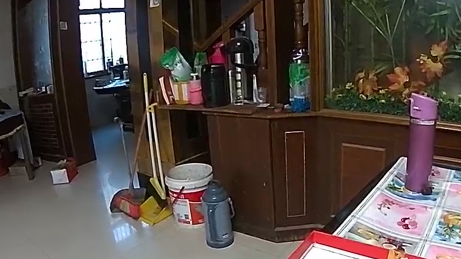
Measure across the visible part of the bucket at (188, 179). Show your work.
True span ≈ 39.2 cm
Edges: (180, 224), (191, 163)
Apparent span = sqrt((191 - 180)^2 + (224 - 163)^2) = 62 px
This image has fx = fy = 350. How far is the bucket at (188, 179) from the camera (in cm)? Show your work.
Depth = focal length * true span / apparent span = 350 * 39.2 / 62 = 221.3 cm
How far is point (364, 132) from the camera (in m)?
1.62
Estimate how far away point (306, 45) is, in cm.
171.8
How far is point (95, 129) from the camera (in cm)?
423.9
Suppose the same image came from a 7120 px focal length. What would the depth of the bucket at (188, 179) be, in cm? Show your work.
Depth = focal length * true span / apparent span = 7120 * 39.2 / 62 = 4501.7 cm
